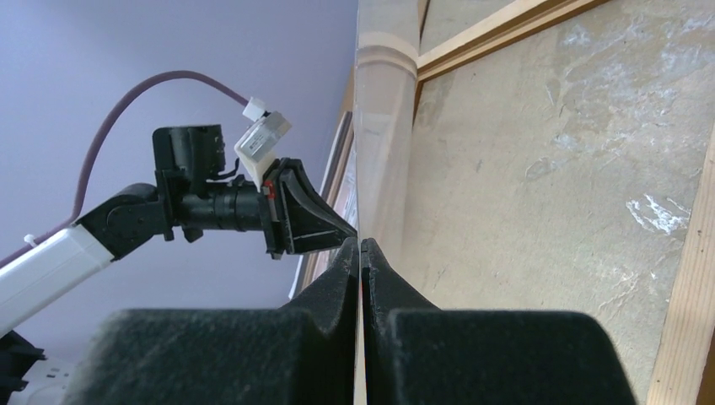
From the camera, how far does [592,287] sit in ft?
0.620

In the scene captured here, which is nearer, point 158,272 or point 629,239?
point 629,239

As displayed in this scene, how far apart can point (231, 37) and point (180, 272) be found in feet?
1.532

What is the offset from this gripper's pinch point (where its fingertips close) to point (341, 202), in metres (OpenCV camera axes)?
(-0.036, -0.026, 0.439)

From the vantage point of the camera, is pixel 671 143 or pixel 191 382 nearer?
pixel 191 382

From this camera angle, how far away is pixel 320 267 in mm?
629

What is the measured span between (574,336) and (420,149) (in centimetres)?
36.9

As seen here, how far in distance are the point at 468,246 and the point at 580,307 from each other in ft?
0.333

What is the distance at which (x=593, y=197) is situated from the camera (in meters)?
0.200

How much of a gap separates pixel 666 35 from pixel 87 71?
77.7 cm

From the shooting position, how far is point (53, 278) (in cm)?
37.2

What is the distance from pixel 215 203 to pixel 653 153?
36.8 cm

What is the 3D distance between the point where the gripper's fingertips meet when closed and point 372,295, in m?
0.063

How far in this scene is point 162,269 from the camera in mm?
715

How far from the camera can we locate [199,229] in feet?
1.341

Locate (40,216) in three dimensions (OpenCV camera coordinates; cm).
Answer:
(-56.6, 1.3, 63.1)

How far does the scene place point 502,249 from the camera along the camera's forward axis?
252mm

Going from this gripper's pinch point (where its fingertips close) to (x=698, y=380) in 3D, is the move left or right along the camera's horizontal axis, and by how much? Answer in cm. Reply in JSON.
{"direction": "right", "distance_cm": 12.2}

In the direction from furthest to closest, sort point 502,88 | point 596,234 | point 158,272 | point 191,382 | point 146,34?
1. point 158,272
2. point 146,34
3. point 502,88
4. point 596,234
5. point 191,382

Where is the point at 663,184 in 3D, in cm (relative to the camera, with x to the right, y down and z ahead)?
(13.9, -1.1, 16.9)

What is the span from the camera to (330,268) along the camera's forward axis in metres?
0.108

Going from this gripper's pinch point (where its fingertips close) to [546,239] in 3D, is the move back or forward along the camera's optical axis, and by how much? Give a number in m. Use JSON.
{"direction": "forward", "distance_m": 0.071}

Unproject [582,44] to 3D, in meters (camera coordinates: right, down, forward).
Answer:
(0.137, -0.104, 0.228)

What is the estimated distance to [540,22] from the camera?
257 mm

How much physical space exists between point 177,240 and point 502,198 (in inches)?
25.71

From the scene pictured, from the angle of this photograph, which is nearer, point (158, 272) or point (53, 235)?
point (53, 235)

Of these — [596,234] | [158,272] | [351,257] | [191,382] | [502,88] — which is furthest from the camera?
[158,272]
